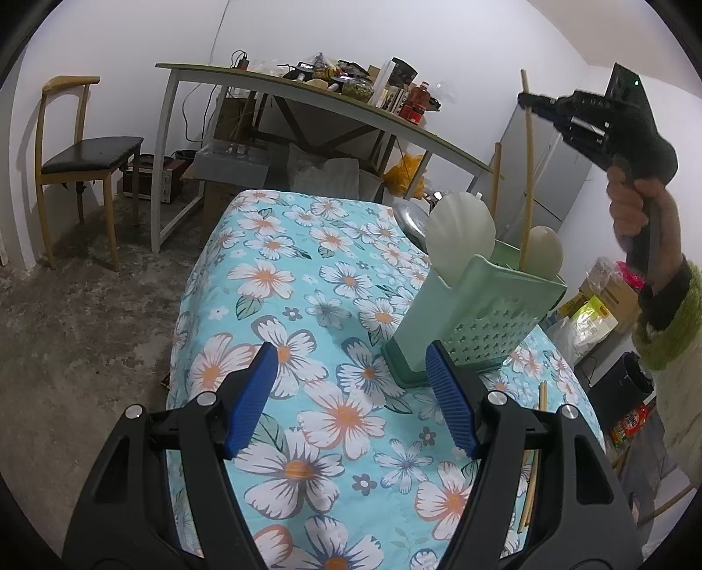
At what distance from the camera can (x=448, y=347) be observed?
0.22 meters

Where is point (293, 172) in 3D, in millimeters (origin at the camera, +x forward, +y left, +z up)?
(1105, 261, 473)

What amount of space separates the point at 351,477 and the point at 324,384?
3.07 inches

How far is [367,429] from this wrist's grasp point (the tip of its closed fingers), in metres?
0.10

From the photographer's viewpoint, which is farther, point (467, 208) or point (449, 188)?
point (449, 188)

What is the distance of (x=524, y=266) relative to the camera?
9.18 inches

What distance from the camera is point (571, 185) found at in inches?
62.18

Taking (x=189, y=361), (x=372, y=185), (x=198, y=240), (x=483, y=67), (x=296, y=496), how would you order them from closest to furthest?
(x=296, y=496), (x=189, y=361), (x=198, y=240), (x=372, y=185), (x=483, y=67)

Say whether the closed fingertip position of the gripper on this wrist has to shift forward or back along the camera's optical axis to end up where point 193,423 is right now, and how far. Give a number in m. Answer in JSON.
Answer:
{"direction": "back", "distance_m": 0.072}

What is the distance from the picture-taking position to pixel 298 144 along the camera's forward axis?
4.892 ft

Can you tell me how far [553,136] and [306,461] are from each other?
7.440ft

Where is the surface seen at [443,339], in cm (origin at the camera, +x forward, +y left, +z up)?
(20.9, -7.4, -4.9)

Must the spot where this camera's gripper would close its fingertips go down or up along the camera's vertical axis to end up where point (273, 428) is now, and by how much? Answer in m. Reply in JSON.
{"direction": "down", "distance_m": 0.065}

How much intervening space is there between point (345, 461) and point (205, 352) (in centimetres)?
13.4

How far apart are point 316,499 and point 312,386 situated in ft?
0.29

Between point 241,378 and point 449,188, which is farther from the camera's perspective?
point 449,188

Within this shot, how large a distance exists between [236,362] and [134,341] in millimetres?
685

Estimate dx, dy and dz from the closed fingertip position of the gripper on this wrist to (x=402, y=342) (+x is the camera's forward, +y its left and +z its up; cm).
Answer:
(11.8, -4.7, -2.5)

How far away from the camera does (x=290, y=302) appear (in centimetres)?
25.9

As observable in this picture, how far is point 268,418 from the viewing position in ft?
0.53

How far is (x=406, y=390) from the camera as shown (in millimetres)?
232

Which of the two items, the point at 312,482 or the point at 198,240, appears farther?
the point at 198,240

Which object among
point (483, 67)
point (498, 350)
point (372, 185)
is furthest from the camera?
point (483, 67)

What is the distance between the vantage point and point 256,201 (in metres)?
0.41

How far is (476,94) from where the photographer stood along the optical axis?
169.3 cm

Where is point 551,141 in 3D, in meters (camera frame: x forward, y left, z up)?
(1.388, -1.464, 1.013)

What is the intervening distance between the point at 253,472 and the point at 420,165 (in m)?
1.45
